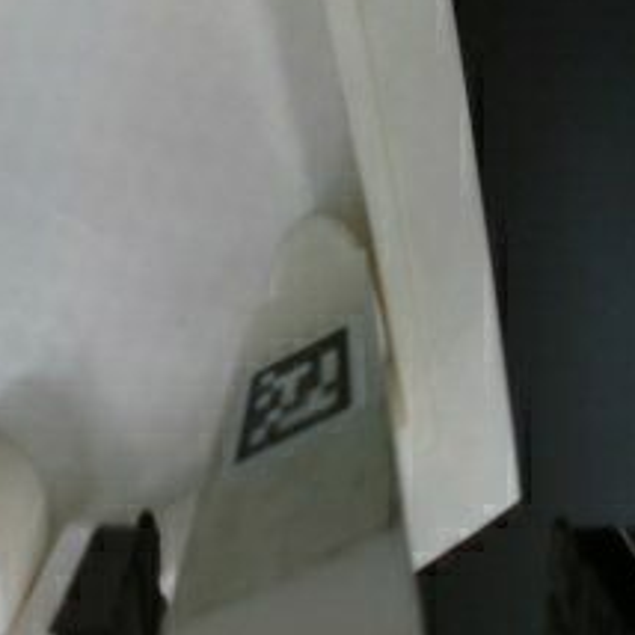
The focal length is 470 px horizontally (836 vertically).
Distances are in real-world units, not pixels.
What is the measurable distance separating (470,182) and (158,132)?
0.288 ft

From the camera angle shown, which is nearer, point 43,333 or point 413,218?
point 413,218

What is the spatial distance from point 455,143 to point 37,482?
143 millimetres

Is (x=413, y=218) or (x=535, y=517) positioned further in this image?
(x=535, y=517)

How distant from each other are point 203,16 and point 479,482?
0.108 meters

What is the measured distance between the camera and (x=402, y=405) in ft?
0.421

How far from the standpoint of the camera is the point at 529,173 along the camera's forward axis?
14.8cm

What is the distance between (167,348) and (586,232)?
136 millimetres

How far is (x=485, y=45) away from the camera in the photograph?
14.0 centimetres

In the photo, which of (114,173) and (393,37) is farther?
(114,173)

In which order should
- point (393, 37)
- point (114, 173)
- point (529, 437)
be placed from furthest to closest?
point (529, 437) > point (114, 173) > point (393, 37)

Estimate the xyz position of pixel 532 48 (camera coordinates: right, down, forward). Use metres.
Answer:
(0.065, -0.046, 0.141)

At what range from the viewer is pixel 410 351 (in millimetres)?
126

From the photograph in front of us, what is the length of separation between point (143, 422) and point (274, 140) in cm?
6.7

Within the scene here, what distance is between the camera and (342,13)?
110 millimetres

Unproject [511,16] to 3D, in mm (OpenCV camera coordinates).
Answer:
(58, -50, 139)

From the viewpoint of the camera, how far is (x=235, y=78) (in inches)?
5.34

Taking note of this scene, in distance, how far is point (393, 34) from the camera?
0.366 feet

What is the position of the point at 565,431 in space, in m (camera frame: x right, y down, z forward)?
(0.087, 0.023, 0.165)

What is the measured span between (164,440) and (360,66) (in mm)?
93

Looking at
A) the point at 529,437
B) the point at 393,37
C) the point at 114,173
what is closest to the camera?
the point at 393,37

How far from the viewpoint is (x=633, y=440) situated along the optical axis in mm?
167

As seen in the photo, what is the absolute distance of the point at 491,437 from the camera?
0.433 feet
